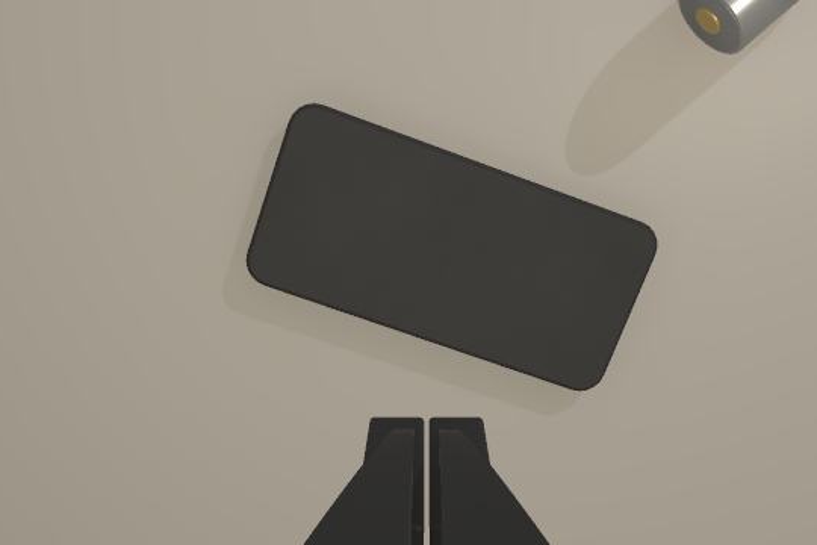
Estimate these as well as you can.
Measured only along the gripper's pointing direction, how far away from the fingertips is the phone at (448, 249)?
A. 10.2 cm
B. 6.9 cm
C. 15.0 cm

C. 15.0 cm

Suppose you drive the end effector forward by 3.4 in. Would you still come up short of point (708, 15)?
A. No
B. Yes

B. Yes

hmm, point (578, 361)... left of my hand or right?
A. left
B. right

B. right

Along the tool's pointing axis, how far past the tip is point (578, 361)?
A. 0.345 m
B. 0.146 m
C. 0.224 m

B. 0.146 m

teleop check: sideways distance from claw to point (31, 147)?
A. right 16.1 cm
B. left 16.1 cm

B. left 16.1 cm

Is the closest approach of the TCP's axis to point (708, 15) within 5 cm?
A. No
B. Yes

A. No

